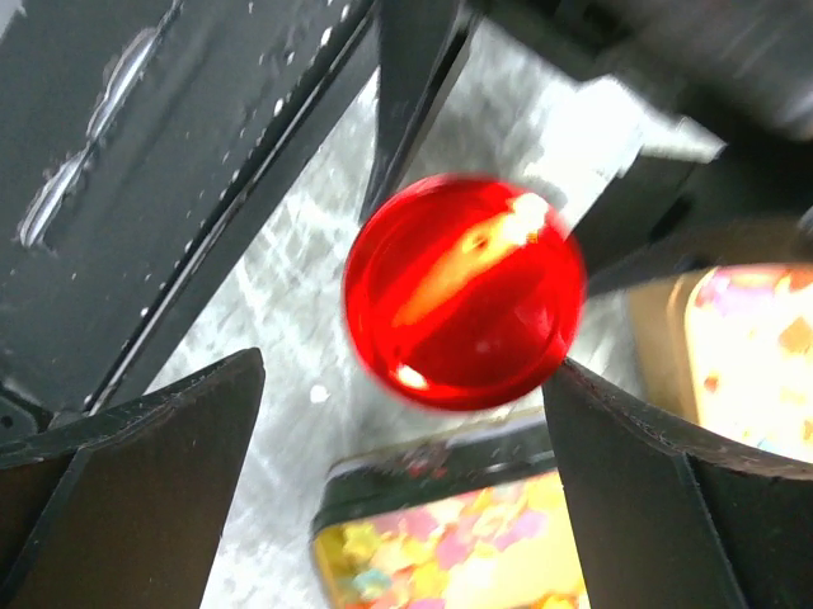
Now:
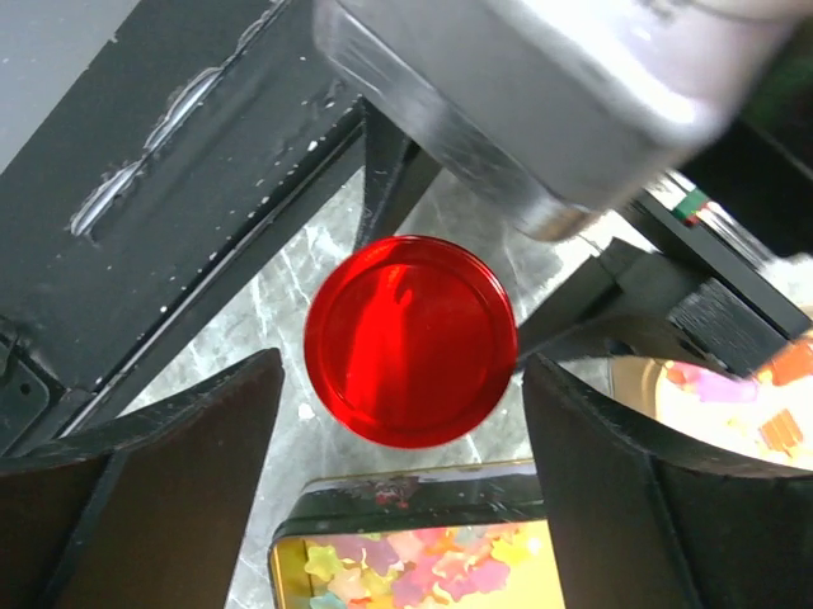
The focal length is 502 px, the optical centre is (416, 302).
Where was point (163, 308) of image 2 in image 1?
[143, 311]
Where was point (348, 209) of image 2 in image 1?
[330, 172]
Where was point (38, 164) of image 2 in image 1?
out of view
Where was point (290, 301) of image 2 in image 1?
[281, 281]
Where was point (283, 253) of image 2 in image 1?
[266, 230]
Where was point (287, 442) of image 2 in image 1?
[304, 427]
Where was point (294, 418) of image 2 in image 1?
[306, 402]
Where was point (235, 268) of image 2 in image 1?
[215, 255]
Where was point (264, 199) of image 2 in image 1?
[235, 175]
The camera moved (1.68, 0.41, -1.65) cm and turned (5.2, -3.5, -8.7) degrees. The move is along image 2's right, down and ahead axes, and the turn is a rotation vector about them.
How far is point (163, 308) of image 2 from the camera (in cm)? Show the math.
In image 1: (143, 311)
Lens distortion: small
With the camera's turn undone = (143, 311) rotated by (-5.2, 3.5, 8.7) degrees = (179, 318)
Disparity in x = 179 - 163 = 16 px
Pixels from centre = 179 - 416 = -237 px
Depth = (focal length * move right - pixels from centre * move ahead) / disparity = (502 * 1.68 - (-237) * (-1.65)) / 16 = (843.36 - 391.05) / 16 = 452.31 / 16 = 28.3 cm
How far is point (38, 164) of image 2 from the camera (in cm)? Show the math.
In image 1: out of view, so can't triangulate
Depth ≈ 26.6 cm
